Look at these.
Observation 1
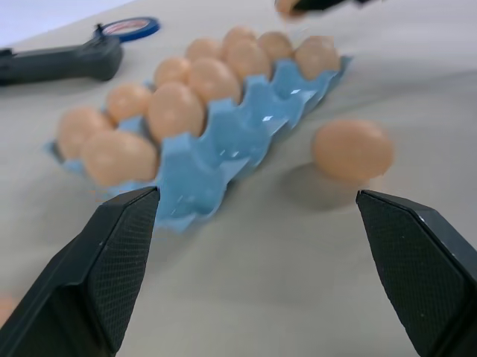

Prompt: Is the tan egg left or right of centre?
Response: Left.

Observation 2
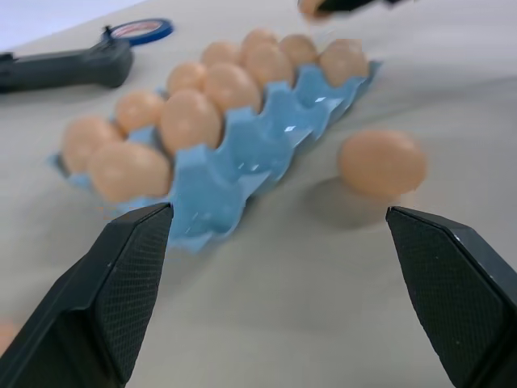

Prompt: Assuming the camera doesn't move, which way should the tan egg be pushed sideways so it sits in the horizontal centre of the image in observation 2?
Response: Right.

